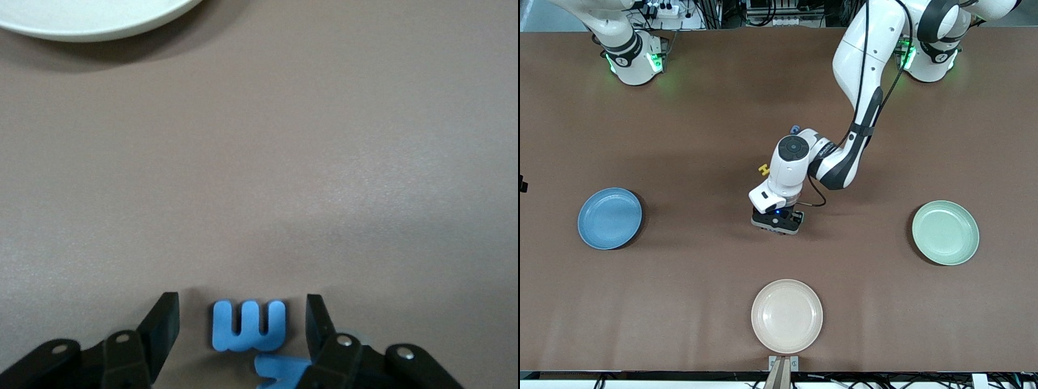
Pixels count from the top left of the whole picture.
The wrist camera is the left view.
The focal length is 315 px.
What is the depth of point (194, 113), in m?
0.182
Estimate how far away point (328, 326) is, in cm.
12.5
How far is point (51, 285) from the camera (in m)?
0.159
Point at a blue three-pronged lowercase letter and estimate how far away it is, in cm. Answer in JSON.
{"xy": [249, 327], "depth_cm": 15.8}
